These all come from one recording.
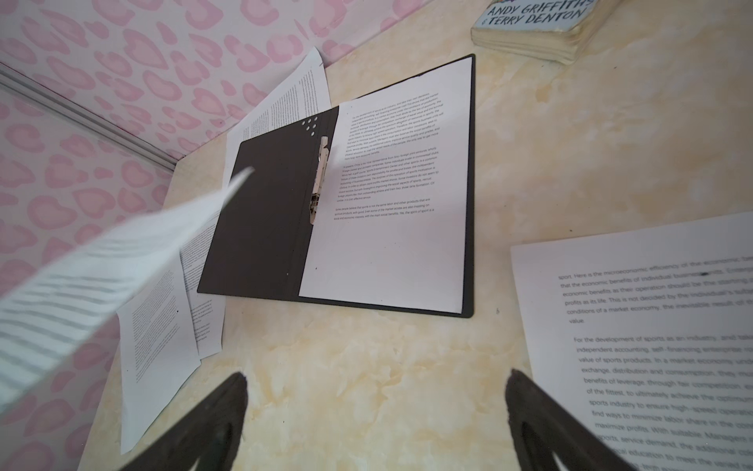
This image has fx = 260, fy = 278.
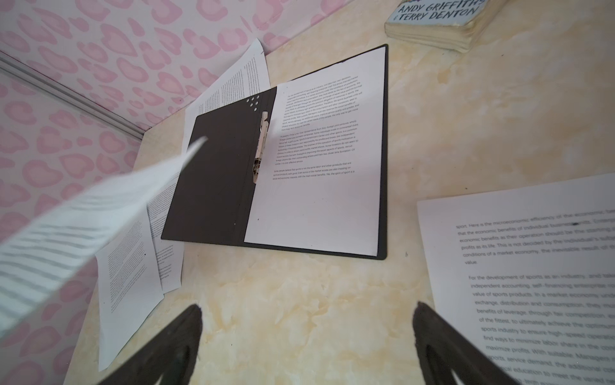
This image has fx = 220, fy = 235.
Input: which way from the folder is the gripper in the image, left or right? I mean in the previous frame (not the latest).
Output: right
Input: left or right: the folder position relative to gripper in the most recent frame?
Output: left
